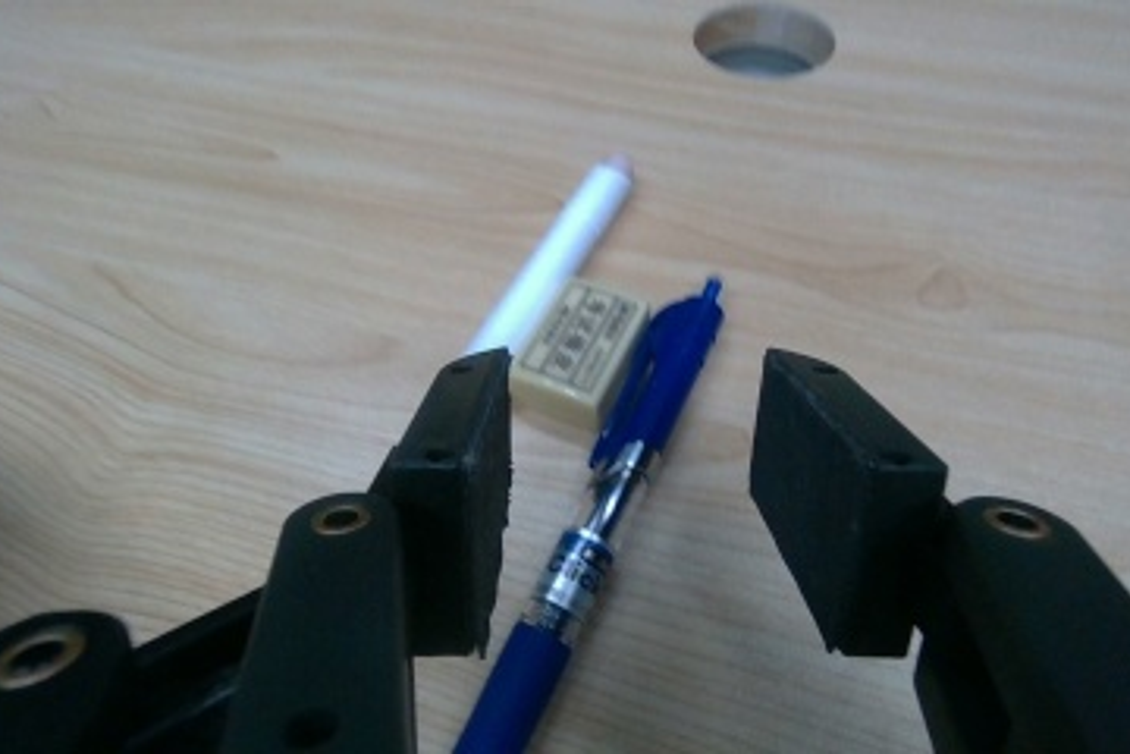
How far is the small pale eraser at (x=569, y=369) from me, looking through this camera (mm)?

152 millimeters

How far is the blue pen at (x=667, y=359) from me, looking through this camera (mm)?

156 millimeters

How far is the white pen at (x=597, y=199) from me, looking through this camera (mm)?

186 millimeters

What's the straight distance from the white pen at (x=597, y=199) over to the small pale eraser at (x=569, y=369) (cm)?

5.8 centimeters

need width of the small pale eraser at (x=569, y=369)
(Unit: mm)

23 millimeters

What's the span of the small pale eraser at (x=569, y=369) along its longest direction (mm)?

34 millimeters

